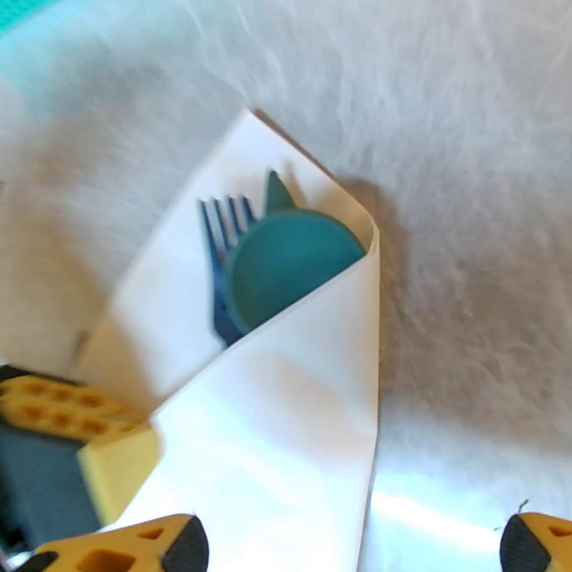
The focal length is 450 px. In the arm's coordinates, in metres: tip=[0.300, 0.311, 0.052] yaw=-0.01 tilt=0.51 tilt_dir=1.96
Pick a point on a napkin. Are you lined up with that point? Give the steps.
Napkin: at (267, 425)
Going straight down, the gripper lands at: (386, 457)
Offset right in the picture ≈ -0.037 m
Offset up in the picture ≈ 0.011 m
Picture right, in the arm's axes = (cos(yaw), sin(yaw)) = (cos(-0.01), sin(-0.01)) = (1.000, -0.010)
Picture up, in the arm's axes = (-sin(yaw), cos(yaw)) = (0.010, 1.000)
Move = offset right × picture right + offset up × picture up = -0.037 × (1.000, -0.010) + 0.011 × (0.010, 1.000) = (-0.037, 0.011) m
Target = tip + move = (0.300, 0.311) + (-0.037, 0.011) = (0.263, 0.322) m
Length of the move = √((-0.037)² + 0.011²) = 0.039 m
Lined up (within 0.02 m)? 0.039 ≥ 0.02, so no
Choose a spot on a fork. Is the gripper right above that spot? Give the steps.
Fork: at (234, 333)
Going straight down, the gripper lands at: (386, 457)
Offset right in the picture ≈ -0.049 m
Offset up in the picture ≈ 0.040 m
Picture right, in the arm's axes = (cos(yaw), sin(yaw)) = (cos(-0.01), sin(-0.01)) = (1.000, -0.010)
Picture up, in the arm's axes = (-sin(yaw), cos(yaw)) = (0.010, 1.000)
Move = offset right × picture right + offset up × picture up = -0.049 × (1.000, -0.010) + 0.040 × (0.010, 1.000) = (-0.049, 0.040) m
Target = tip + move = (0.300, 0.311) + (-0.049, 0.040) = (0.251, 0.351) m
Length of the move = √((-0.049)² + 0.040²) = 0.063 m
Lined up (within 0.02 m)? 0.063 ≥ 0.02, so no
